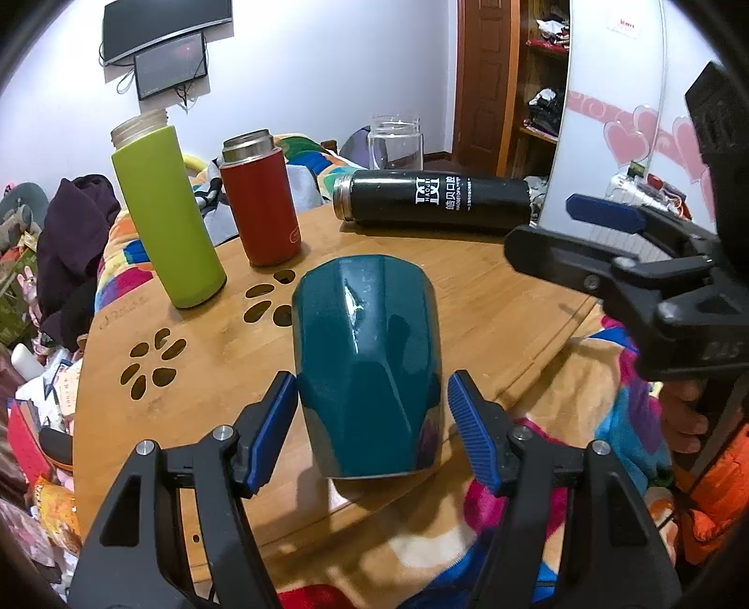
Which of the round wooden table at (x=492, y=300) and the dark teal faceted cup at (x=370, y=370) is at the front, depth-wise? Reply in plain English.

From the camera's viewpoint, the closer of the round wooden table at (x=492, y=300) and the dark teal faceted cup at (x=370, y=370) is the dark teal faceted cup.

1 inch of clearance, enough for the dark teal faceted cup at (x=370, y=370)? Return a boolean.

False

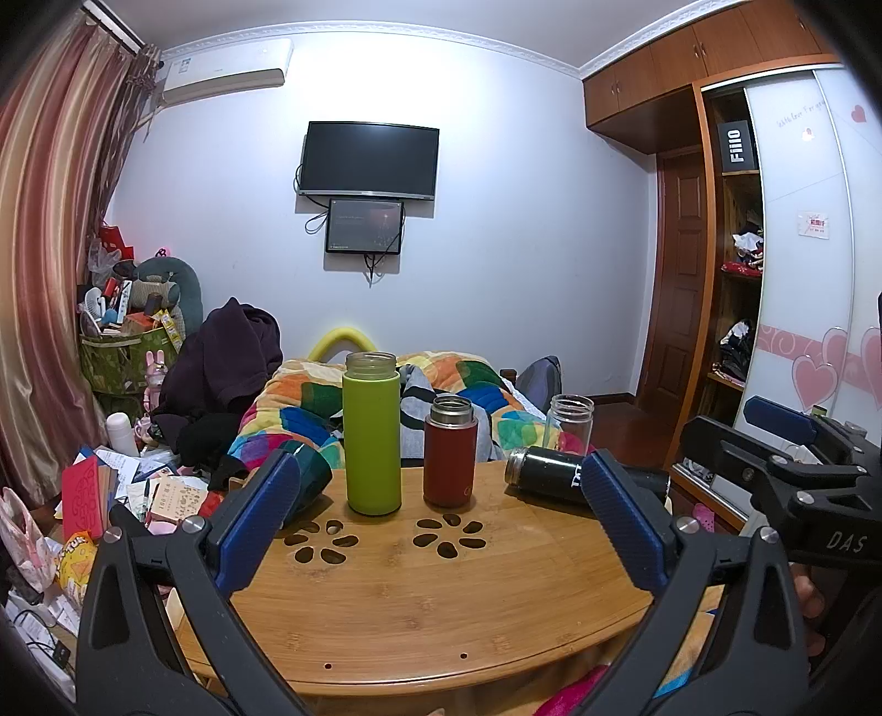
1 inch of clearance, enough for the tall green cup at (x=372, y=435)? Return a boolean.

False

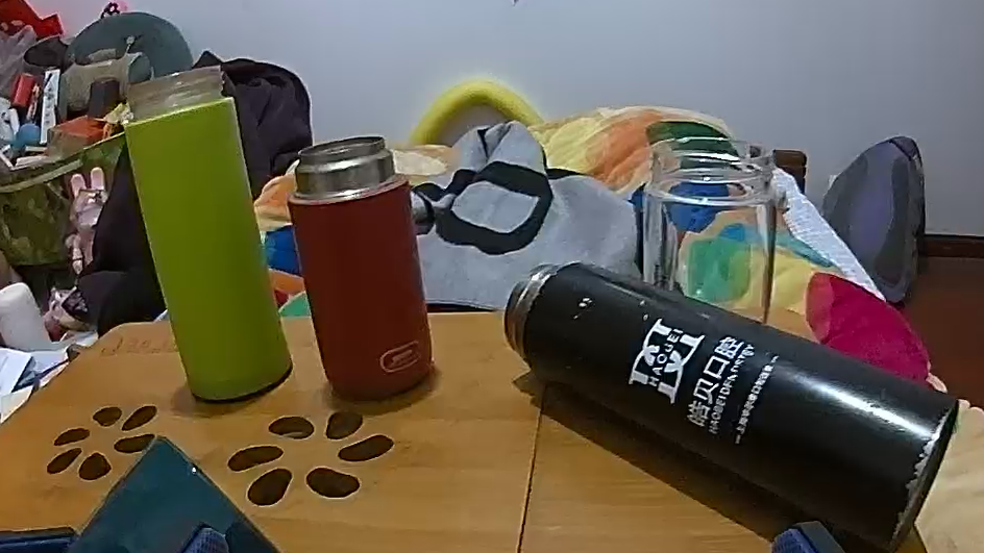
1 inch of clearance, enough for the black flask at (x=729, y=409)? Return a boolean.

False

